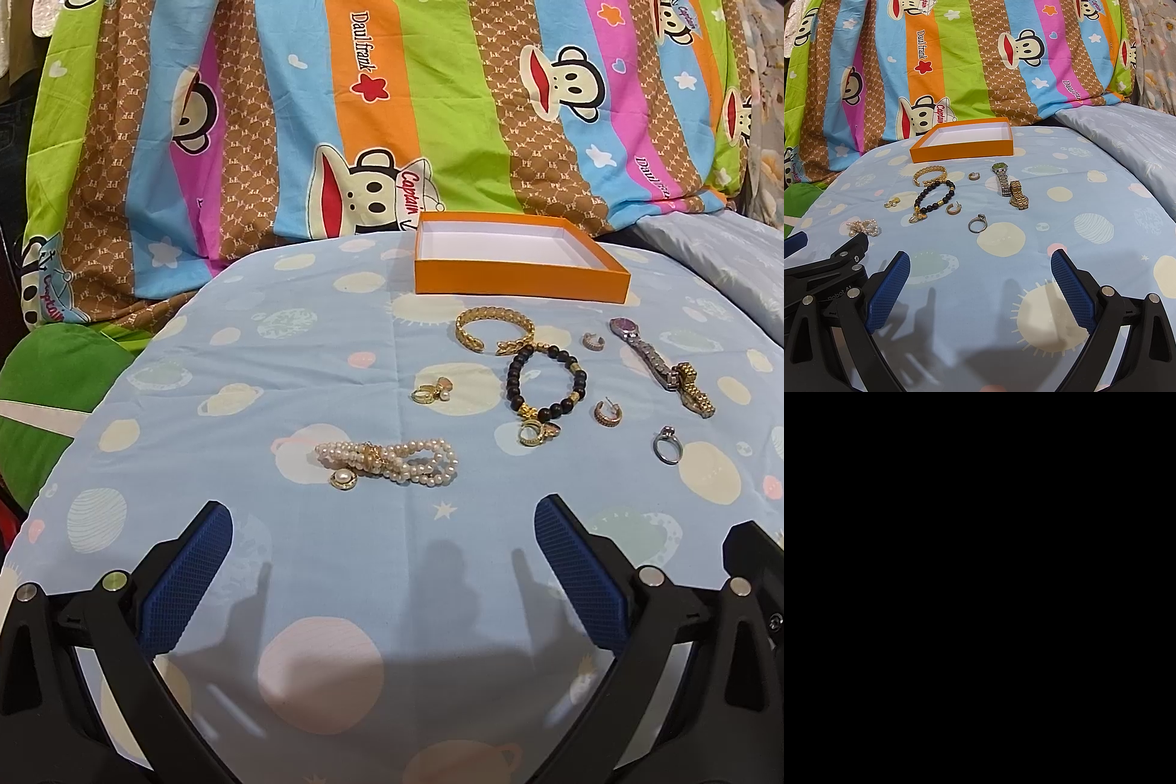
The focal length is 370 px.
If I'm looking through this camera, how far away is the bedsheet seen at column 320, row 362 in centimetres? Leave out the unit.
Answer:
25.4
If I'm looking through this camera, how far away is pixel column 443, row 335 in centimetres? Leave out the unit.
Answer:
26.8
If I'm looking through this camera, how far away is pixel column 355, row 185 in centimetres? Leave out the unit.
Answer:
49.7
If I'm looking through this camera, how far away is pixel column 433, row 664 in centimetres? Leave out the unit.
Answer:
10.7
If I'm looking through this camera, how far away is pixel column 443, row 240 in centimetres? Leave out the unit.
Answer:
44.3
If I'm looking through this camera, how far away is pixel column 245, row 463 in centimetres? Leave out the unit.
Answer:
18.7
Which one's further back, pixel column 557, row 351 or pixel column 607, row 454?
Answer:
pixel column 557, row 351
